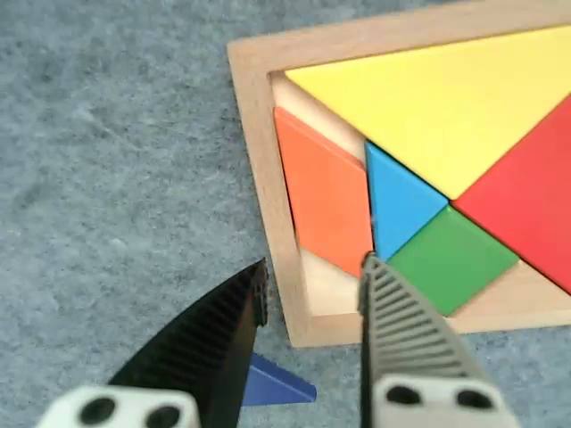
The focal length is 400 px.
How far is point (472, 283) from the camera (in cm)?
14.8
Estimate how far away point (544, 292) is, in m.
0.149
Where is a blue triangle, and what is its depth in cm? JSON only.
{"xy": [401, 201], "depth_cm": 13.2}
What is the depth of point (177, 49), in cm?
12.3
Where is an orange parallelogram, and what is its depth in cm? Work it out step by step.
Position in the image: (326, 201)
Endpoints: (289, 196), (366, 182)
Size in the image = sqrt((366 - 289)^2 + (196 - 182)^2) = 78 px
True size: about 2.6 cm
Distance = focal length * true size / size in the image = 400 * 2.6 / 78 = 13.3 cm
